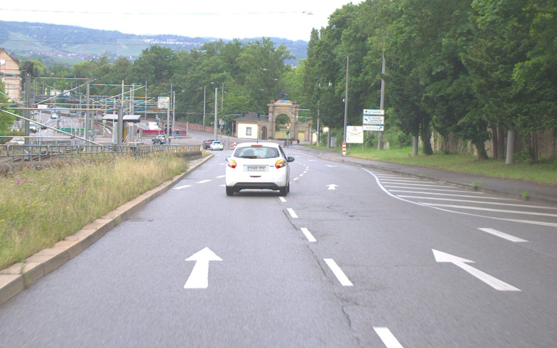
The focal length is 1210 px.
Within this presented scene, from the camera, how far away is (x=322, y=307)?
10.9 metres

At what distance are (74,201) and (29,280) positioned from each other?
25.7ft

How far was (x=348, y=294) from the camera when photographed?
11879 mm

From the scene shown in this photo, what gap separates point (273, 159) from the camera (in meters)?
32.0

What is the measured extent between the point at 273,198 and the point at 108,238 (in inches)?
484

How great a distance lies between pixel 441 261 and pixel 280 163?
17.0 m

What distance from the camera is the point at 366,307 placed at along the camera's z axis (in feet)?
35.7

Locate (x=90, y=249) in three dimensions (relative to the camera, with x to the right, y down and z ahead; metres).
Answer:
(-2.55, 1.03, 16.43)

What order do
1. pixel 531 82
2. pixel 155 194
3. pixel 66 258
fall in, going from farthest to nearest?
pixel 531 82, pixel 155 194, pixel 66 258

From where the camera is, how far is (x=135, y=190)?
26.4 m

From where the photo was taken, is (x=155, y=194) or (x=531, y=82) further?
(x=531, y=82)

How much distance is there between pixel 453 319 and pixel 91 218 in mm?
9996

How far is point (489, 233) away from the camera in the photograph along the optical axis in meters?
20.3

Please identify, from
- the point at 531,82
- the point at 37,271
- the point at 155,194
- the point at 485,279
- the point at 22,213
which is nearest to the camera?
the point at 37,271

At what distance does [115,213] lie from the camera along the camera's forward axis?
2151 cm

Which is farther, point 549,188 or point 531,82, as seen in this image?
point 531,82

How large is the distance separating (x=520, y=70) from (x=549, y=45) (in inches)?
310

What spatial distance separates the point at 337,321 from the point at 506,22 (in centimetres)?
3269

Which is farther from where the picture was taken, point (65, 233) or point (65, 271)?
point (65, 233)

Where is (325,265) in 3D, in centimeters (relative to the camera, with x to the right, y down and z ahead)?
(57, 109, 1460)

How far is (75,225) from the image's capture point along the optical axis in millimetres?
17051

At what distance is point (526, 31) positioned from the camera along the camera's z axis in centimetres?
4825

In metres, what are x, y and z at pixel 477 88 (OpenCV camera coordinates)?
(9.80, -4.21, 59.78)
